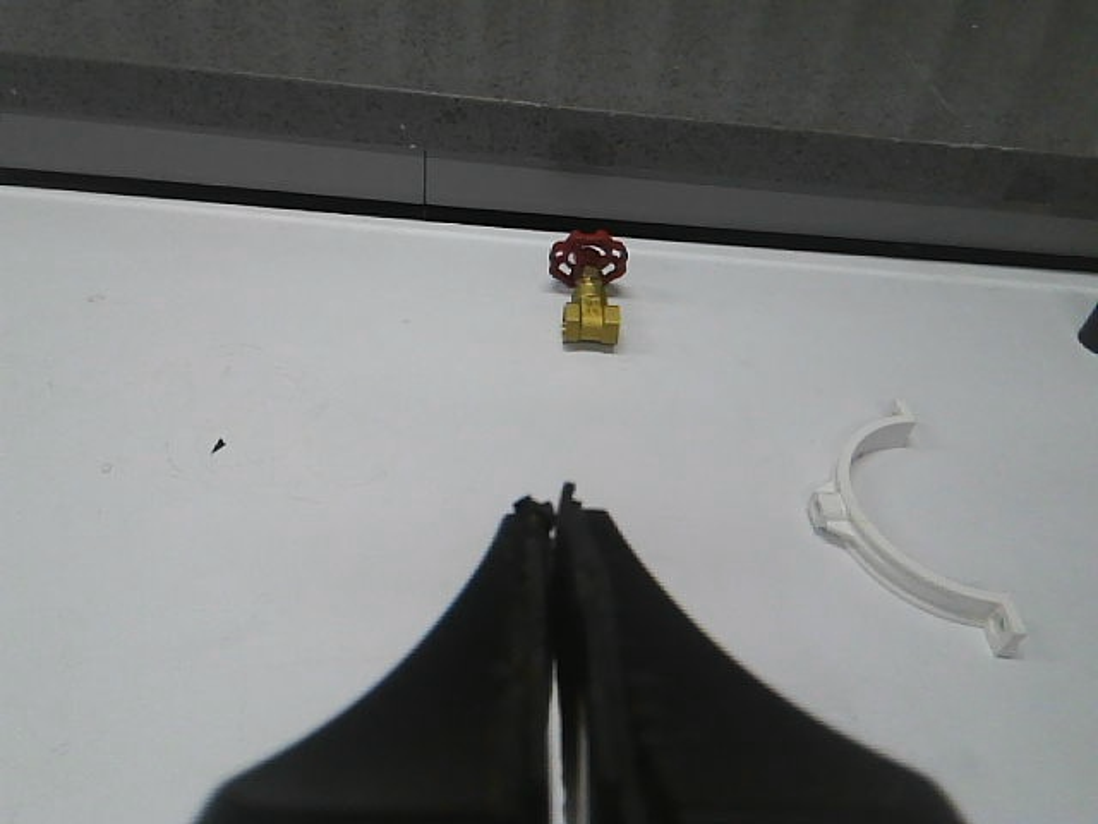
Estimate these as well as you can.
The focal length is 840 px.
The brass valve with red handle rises 4.2 cm from the work surface.
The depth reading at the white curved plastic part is 42.9 cm.
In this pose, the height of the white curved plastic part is 1.8 cm.
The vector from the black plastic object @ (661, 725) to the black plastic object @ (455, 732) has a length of 1.6 cm.
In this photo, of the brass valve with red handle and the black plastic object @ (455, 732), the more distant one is the brass valve with red handle.
